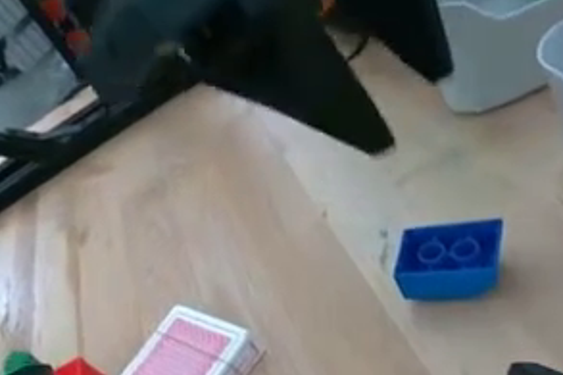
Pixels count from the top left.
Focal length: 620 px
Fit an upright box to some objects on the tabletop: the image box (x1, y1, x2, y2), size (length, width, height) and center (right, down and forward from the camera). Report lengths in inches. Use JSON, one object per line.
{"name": "blue toy block", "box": [394, 219, 503, 300], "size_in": [1.9, 1.4, 0.9], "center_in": [3.2, 1.6, 12.2]}

